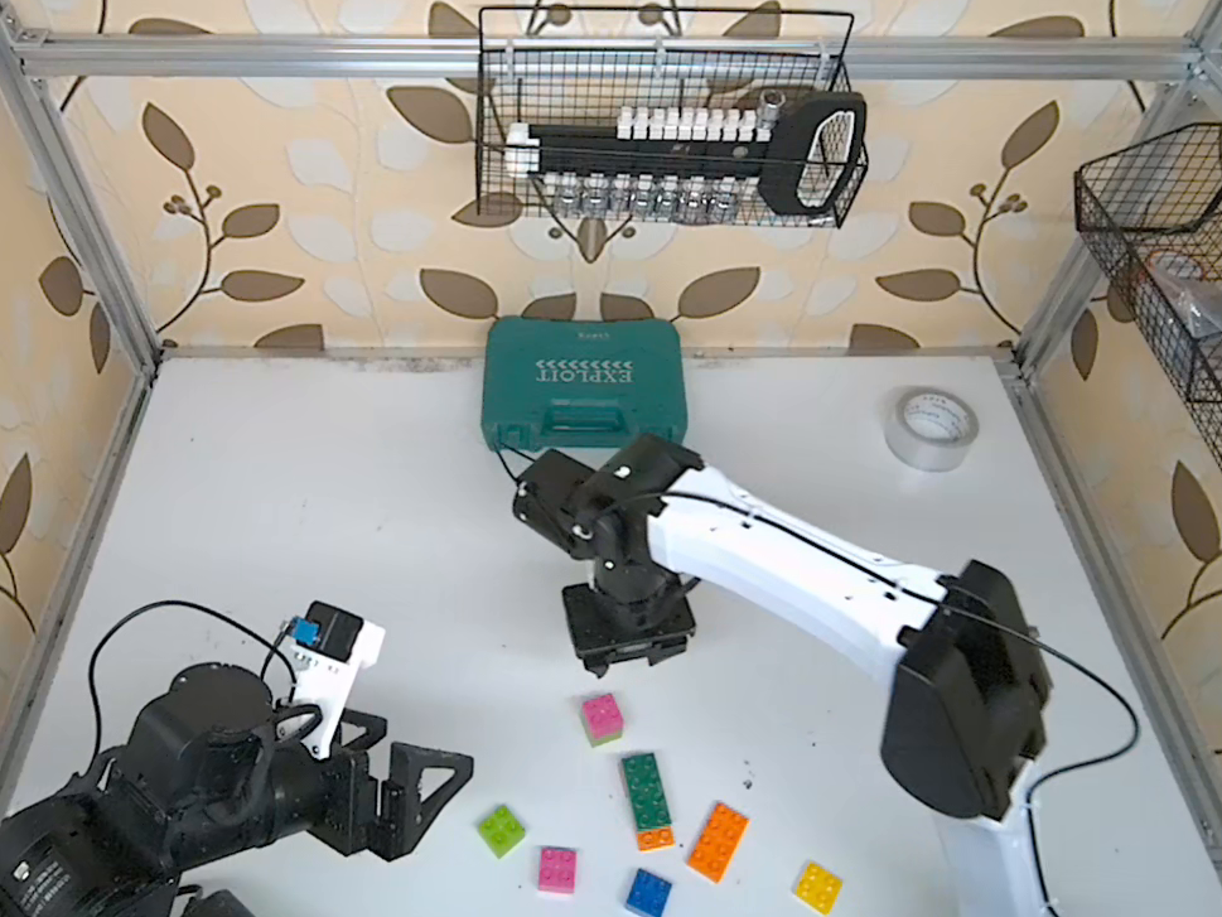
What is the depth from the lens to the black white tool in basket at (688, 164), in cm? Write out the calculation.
Real span ≈ 11.2 cm
Edge pixels: (686, 106), (690, 222)
Apparent span = √((690 - 686)² + (222 - 106)²) = 116 px
Focal length ≈ 930 px
Distance from the camera = focal length × real span / apparent span = 930 × 11.2 / 116 = 89.8 cm
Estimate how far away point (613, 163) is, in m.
0.838
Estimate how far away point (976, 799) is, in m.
0.514
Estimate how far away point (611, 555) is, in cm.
64.0
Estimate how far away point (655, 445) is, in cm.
65.4
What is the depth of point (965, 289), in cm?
118.5
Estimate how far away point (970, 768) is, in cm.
50.6
